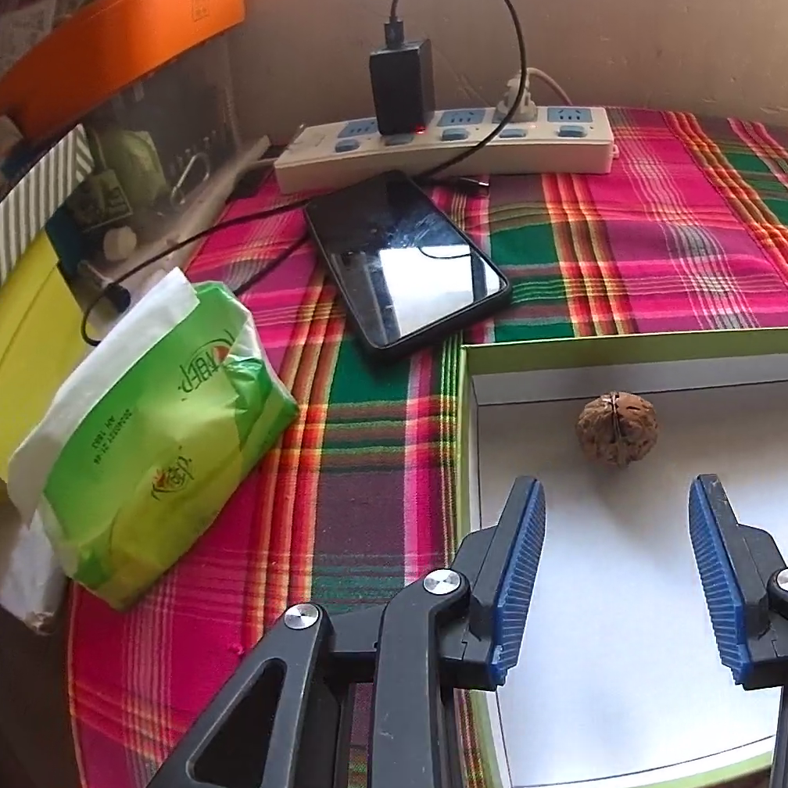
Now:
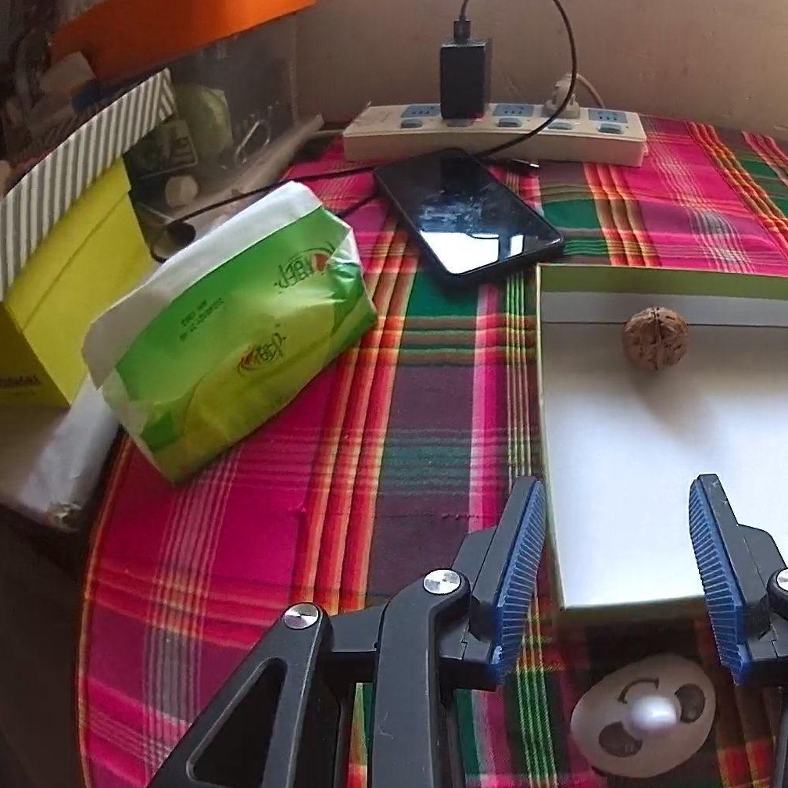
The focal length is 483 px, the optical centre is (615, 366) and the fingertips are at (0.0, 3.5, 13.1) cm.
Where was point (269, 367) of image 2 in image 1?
[183, 491]
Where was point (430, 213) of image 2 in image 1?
[358, 261]
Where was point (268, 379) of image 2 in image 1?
[186, 503]
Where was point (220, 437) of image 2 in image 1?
[151, 567]
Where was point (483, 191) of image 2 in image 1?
[419, 226]
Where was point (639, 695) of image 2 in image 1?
out of view
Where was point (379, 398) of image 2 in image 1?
[304, 513]
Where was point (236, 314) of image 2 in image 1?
[144, 429]
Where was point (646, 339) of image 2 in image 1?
[602, 438]
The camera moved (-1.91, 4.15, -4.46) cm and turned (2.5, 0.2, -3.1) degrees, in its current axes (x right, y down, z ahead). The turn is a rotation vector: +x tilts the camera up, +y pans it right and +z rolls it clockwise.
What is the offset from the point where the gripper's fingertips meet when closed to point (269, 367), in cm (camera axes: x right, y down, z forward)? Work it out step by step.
In image 1: (183, 491)
Lens distortion: too large to triangulate
Estimated depth ~ 16.0 cm
Right of the camera ~ -14.1 cm
Down from the camera ~ 0.0 cm
From the fingertips = (right, down, depth) - fingertips = (-14.1, 0.0, 16.0) - (0.0, 3.5, 13.1) = (-14.1, -3.5, 2.9) cm
Between the fingers? no
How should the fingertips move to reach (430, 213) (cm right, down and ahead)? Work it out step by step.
In image 1: (358, 261)
Lens distortion: too large to triangulate
Estimated depth ~ 26.9 cm
Right of the camera ~ -11.3 cm
Down from the camera ~ -9.4 cm
From the fingertips = (right, down, depth) - fingertips = (-11.3, -9.4, 26.9) - (0.0, 3.5, 13.1) = (-11.3, -12.9, 13.8) cm
Between the fingers? no
